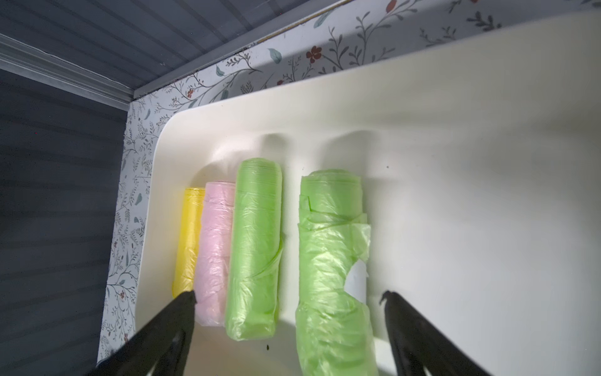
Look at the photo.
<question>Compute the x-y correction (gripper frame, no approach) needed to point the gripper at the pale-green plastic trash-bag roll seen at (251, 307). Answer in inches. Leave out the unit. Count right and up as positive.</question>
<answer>(-1.4, -3.4)</answer>
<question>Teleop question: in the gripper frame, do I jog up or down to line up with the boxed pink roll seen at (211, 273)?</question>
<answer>down</answer>
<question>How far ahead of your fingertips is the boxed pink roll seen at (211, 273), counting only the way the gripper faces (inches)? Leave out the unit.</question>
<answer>3.6</answer>
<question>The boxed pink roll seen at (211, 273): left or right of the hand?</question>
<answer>left</answer>
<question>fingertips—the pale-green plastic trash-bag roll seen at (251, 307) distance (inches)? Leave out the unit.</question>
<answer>4.3</answer>
